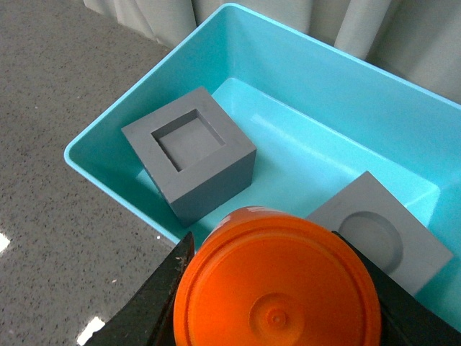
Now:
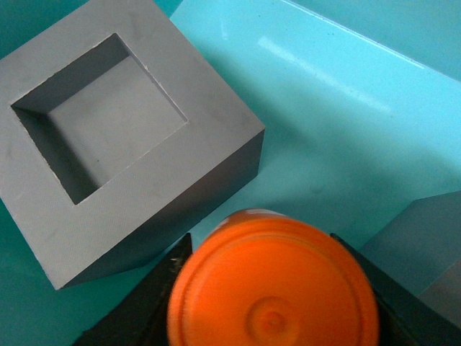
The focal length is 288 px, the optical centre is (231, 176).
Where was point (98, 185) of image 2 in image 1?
[182, 169]
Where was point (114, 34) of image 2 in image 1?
[195, 108]
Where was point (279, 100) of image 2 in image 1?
[264, 147]
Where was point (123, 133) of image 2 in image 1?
[194, 149]
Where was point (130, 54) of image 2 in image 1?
[198, 117]
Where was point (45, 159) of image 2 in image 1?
[164, 154]
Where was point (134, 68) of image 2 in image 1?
[199, 123]
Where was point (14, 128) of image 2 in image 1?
[151, 142]
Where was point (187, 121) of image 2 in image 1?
[225, 144]
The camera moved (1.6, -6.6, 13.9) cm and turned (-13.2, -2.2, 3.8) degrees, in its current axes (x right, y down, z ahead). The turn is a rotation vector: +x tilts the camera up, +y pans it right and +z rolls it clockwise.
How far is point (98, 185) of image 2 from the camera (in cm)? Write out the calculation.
Same point in image 1: (182, 169)
Lens distortion: small
Corrected for the turn = (182, 169) rotated by (13.2, 2.2, -3.8) degrees = (189, 104)
Shift in x = 189 - 98 = 91 px
Pixels from centre = 189 - 231 = -42 px
Depth = (focal length × move right - pixels from centre × move ahead) / shift = (288 × 1.6 - (-42) × 13.9) / 91 = (460.8 - (-583.8)) / 91 = 1044.6 / 91 = 11.5 cm
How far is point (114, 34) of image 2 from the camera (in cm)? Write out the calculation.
Same point in image 1: (195, 108)
Lens distortion: small
Corrected for the turn = (195, 108) rotated by (13.2, 2.2, -3.8) degrees = (197, 36)
Shift in x = 197 - 114 = 83 px
Pixels from centre = 197 - 231 = -34 px
Depth = (focal length × move right - pixels from centre × move ahead) / shift = (288 × 1.6 - (-34) × 13.9) / 83 = (460.8 - (-472.6)) / 83 = 933.4 / 83 = 11.2 cm
